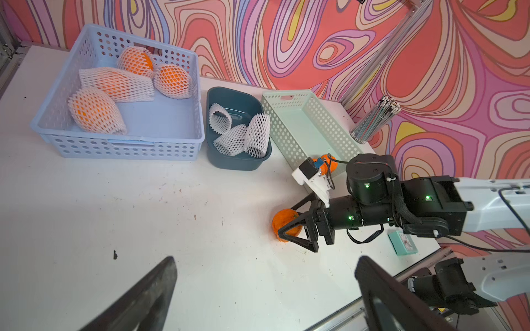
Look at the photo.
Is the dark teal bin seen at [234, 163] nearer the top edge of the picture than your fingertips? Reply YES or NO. YES.
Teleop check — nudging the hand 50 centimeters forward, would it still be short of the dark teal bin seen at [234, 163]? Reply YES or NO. NO.
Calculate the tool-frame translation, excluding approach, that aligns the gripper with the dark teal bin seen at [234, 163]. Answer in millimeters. Left: 73 millimeters, then down: 110 millimeters.
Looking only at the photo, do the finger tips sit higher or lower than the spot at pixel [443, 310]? Higher.
